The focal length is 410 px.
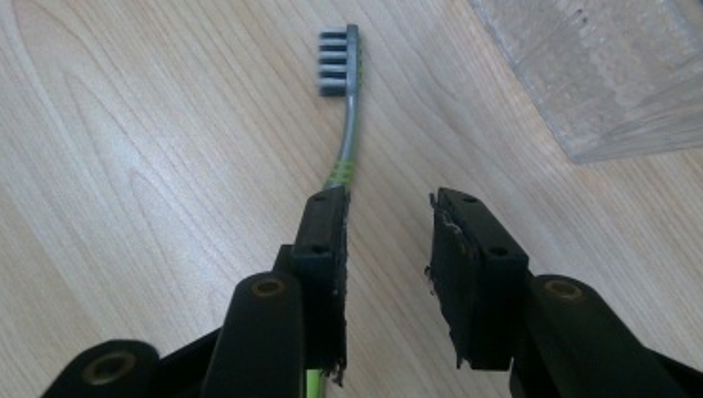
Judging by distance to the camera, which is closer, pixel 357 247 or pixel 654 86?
pixel 654 86

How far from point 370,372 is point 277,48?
140mm

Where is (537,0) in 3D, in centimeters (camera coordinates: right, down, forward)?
(6.3, -6.7, 13.9)

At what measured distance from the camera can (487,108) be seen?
0.577ft

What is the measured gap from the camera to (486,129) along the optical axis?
17.5cm

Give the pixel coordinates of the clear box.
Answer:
(611,63)

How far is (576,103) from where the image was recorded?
0.151 metres

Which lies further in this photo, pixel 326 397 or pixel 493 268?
pixel 326 397

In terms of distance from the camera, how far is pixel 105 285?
0.544 feet

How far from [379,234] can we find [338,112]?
2.11 inches

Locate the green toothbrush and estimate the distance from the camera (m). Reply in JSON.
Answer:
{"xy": [347, 127], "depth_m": 0.166}

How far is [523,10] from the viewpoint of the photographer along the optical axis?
14.8 centimetres

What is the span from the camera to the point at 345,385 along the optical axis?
0.549ft

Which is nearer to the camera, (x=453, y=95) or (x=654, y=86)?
(x=654, y=86)

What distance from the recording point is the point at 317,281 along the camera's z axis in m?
0.077

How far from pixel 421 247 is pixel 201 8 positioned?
136 mm

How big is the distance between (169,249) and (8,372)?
0.080 metres

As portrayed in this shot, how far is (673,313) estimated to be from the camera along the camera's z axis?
0.571 ft

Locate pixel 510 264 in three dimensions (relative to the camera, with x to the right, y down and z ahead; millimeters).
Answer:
(29, 12, 74)
